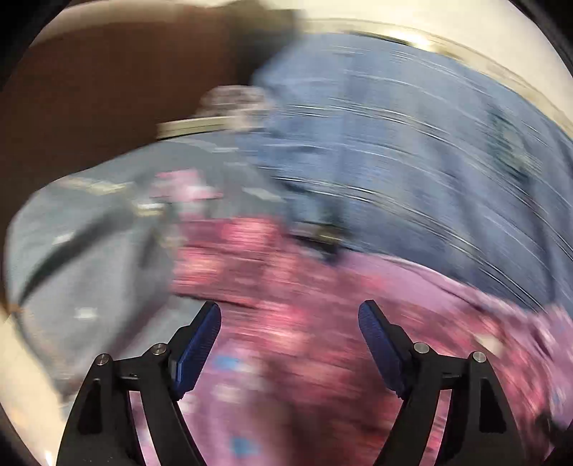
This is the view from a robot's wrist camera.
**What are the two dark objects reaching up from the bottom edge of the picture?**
Your gripper fingers

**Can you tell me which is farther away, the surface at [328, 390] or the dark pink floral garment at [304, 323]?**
The dark pink floral garment at [304, 323]

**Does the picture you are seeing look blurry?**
Yes, it does

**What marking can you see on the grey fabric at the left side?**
Blurred pale patches

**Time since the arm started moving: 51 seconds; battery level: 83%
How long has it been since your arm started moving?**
51 seconds

